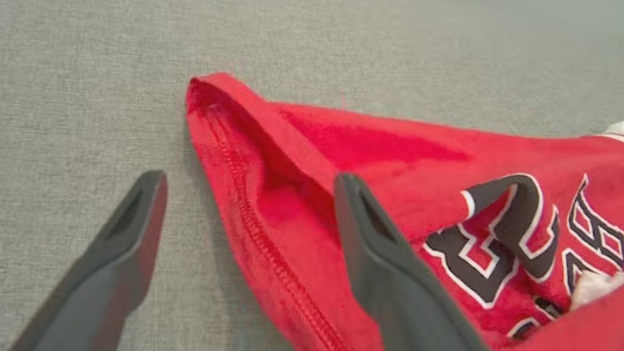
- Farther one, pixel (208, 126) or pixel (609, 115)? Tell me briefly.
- Farther: pixel (609, 115)
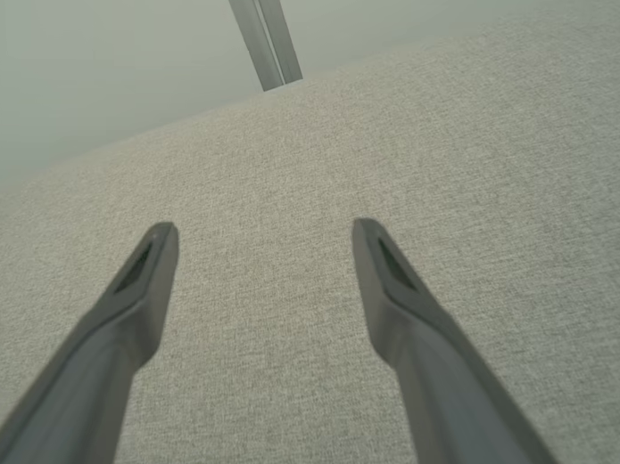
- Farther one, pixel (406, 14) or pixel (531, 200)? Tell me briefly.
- Farther: pixel (406, 14)
